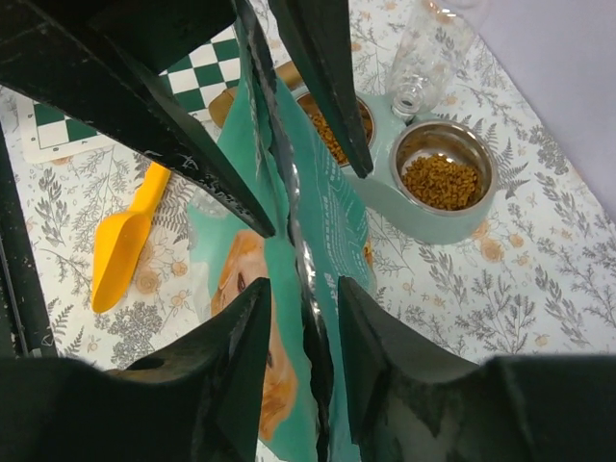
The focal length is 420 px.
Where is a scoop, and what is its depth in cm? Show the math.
Location: (122, 231)
Edges: (97, 226), (144, 245)
Size in the image = √((144 − 97)² + (245 − 226)²) = 51 px
Real size ≈ 5.5 cm
Distance = focal length × real size ÷ size in the image = 420 × 5.5 ÷ 51 = 45.3 cm
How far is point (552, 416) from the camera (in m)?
0.03
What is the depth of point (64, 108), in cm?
10.4
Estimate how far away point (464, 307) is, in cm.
50.4
